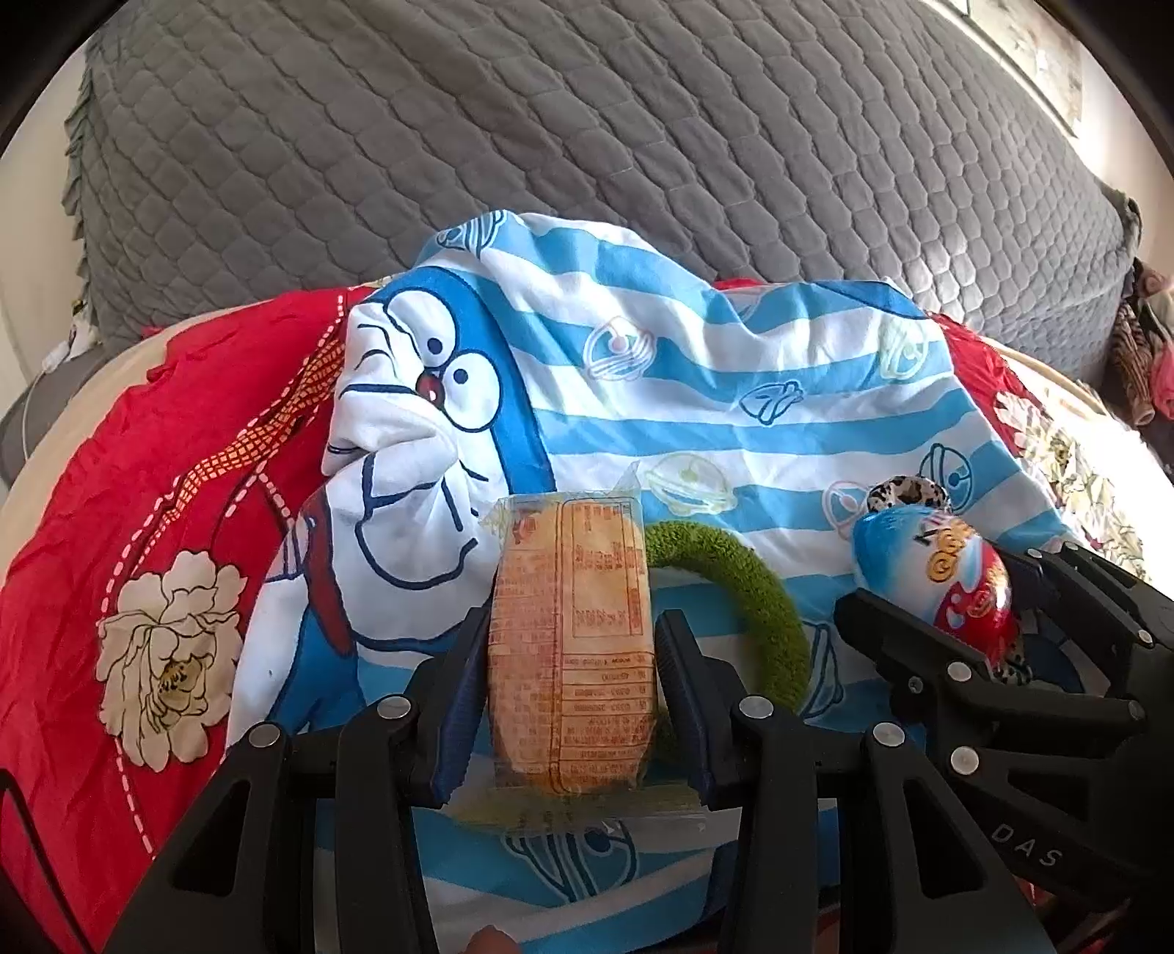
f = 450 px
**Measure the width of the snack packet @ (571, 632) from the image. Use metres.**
0.038 metres.

